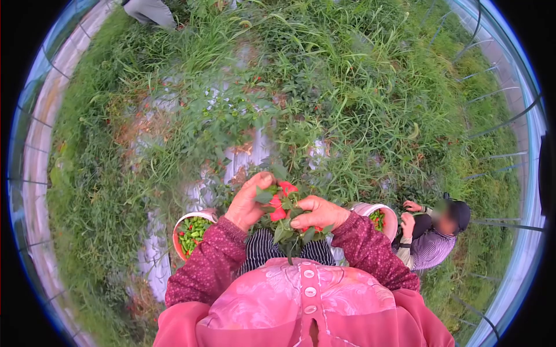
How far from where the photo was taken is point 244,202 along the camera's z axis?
13.46 inches

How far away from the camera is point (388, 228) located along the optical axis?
102.9cm

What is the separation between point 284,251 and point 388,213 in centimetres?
73.6

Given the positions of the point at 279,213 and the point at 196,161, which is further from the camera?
the point at 196,161

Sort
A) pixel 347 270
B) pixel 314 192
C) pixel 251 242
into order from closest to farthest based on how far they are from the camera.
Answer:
pixel 347 270, pixel 251 242, pixel 314 192

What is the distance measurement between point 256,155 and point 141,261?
1.345m

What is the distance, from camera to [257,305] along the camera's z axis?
17.3 cm

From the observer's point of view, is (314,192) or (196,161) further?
(196,161)

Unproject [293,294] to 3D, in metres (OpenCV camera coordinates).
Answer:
(0.016, 0.153, 0.191)

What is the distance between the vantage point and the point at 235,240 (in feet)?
1.096

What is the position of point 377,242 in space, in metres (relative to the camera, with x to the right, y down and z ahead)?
(0.192, 0.132, 0.298)

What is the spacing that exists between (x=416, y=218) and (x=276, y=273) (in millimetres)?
1344

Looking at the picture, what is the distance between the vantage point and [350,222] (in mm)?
317

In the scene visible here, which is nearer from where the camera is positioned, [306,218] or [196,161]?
[306,218]

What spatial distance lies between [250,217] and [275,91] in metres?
1.085

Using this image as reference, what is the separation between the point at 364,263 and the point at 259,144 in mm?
1056

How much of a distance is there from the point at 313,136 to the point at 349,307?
78.2 centimetres

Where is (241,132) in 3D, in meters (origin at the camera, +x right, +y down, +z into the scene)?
(-0.281, -0.308, 1.236)

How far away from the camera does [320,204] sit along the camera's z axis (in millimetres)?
323

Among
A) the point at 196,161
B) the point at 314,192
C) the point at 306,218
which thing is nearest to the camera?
the point at 306,218

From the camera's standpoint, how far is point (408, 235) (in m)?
0.826

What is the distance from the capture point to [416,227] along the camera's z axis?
1.056 metres

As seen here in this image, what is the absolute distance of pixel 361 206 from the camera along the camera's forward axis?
41.70 inches
